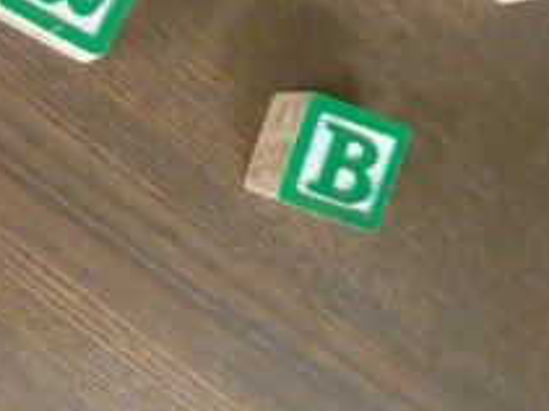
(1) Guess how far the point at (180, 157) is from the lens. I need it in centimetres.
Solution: 24.2
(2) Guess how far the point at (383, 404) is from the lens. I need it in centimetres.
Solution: 27.1
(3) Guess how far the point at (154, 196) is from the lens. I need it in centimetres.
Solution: 24.1
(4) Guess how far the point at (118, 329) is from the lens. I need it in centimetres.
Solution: 24.2
